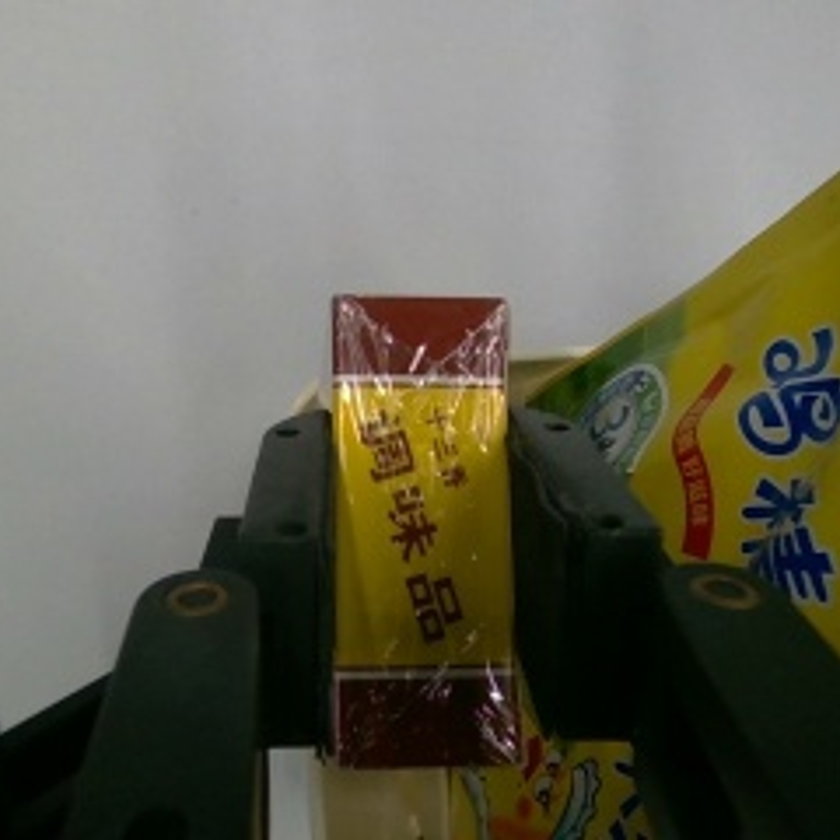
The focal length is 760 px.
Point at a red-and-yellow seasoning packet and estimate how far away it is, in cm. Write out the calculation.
Location: (421, 579)
Edge pixels: (425, 299), (425, 764)
Span in the image = 764 − 299 = 465 px
True span ≈ 5.9 cm
Depth = focal length × true span / span in the image = 760 × 5.9 / 465 = 9.6 cm
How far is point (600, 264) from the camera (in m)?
0.28
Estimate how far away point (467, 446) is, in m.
0.10
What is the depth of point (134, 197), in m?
0.24
